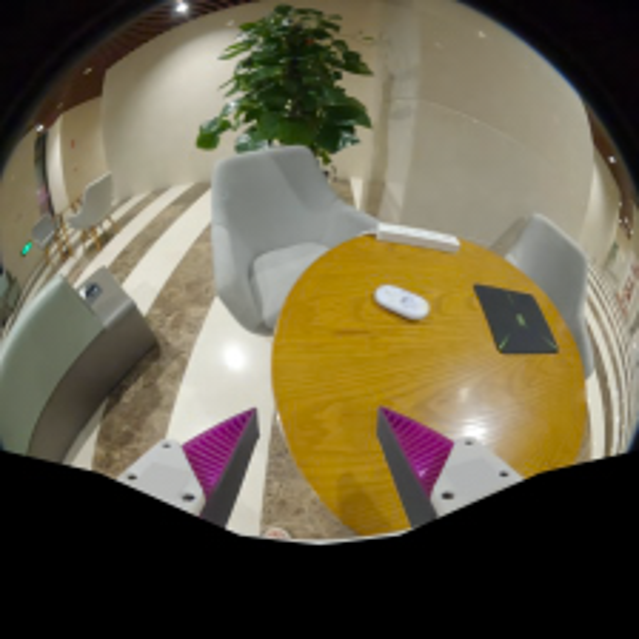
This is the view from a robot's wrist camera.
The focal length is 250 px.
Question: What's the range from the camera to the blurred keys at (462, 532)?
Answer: The camera can't see the blurred keys from here.

Question: Are the camera and pixel (366, 221) less than 0.68 m apart? True or false?
Answer: false

Question: Work out which of pixel (249, 206) and pixel (152, 320) is closer to the camera.
Answer: pixel (249, 206)

Question: Where in the image do you see a round table, and how far from the camera (in meters)?
Answer: (358, 415), 0.325 m

